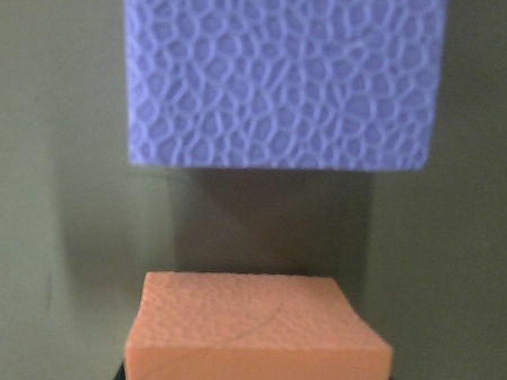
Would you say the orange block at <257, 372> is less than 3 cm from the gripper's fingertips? nope
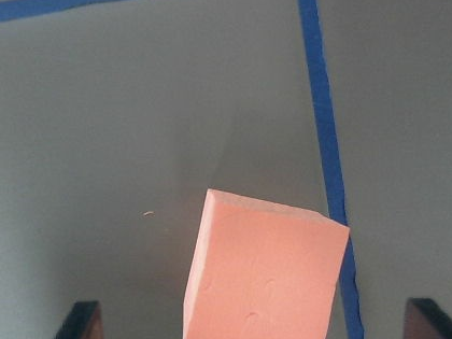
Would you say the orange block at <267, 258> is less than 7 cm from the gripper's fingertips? yep
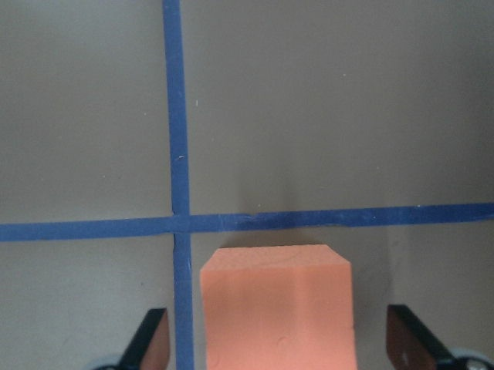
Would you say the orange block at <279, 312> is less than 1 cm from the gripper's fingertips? nope
